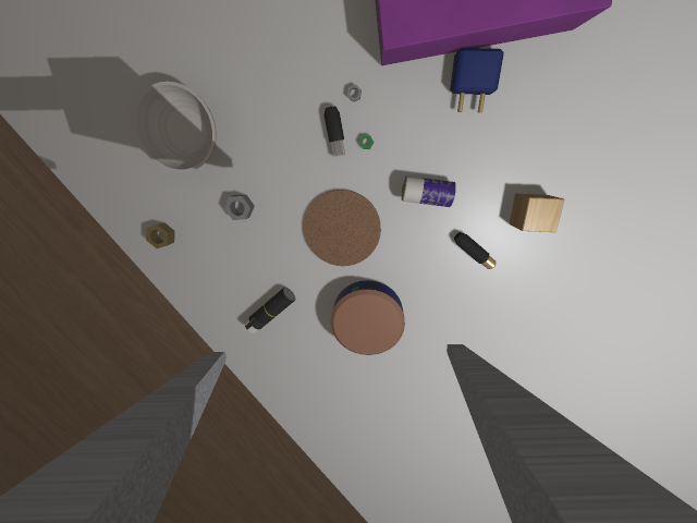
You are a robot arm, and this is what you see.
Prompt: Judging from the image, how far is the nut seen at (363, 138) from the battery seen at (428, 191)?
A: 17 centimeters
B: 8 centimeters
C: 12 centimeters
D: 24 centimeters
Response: B

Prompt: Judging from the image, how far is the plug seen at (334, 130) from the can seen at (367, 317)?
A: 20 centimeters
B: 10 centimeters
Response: A

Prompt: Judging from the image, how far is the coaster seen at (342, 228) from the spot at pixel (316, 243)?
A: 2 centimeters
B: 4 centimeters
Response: B

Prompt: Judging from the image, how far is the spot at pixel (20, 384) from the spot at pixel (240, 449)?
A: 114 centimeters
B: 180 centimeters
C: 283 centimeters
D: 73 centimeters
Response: A

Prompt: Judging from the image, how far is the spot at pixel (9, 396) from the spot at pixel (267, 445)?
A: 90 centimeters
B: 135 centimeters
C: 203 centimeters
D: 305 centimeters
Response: B

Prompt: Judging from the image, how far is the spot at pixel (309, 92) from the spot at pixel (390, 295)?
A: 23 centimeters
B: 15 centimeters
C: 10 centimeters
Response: A

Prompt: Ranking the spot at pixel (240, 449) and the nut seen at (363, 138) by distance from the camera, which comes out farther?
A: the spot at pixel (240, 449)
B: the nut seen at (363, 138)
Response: A

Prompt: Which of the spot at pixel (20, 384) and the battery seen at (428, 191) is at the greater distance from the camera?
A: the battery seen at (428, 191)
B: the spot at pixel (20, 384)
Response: B

